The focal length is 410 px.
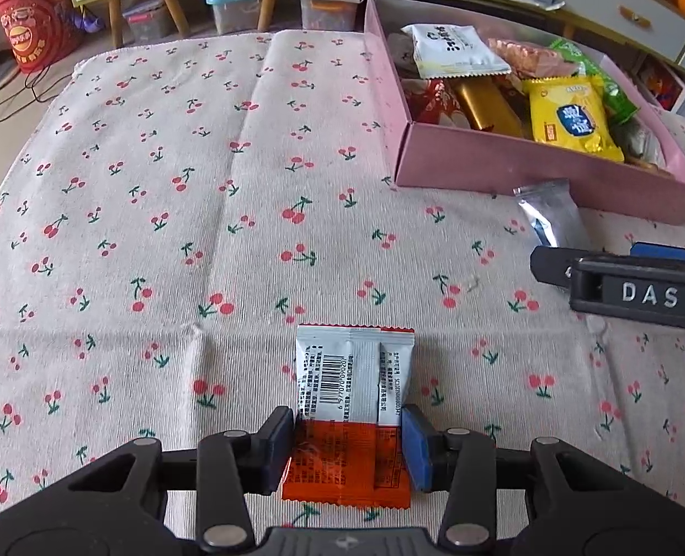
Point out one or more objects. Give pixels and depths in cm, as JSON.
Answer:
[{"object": "cherry-print tablecloth", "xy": [182, 192], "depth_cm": 21.9}, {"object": "pink box", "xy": [514, 165], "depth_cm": 20.9}]

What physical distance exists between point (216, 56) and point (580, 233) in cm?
30.7

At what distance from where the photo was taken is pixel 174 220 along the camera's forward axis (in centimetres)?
20.8

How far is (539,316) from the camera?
0.622 ft

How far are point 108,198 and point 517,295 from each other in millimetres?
237

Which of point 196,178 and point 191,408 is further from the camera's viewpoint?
point 196,178

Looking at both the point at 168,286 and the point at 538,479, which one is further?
the point at 168,286

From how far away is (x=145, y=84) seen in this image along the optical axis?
282 millimetres

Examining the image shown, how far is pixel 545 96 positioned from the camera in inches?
9.54

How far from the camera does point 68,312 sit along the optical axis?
177mm

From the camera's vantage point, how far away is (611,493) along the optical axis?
0.059 m

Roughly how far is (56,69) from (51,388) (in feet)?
4.107

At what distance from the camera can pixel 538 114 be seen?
23.8cm

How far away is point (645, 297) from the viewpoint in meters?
0.119

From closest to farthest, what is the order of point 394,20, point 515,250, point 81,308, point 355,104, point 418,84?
point 81,308 < point 515,250 < point 418,84 < point 355,104 < point 394,20

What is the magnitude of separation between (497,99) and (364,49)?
134 millimetres

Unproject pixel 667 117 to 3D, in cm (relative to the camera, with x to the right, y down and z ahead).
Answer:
(38.4, -20.6, 35.0)

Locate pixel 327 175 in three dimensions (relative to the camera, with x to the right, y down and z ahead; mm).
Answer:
(-8, -58, 228)
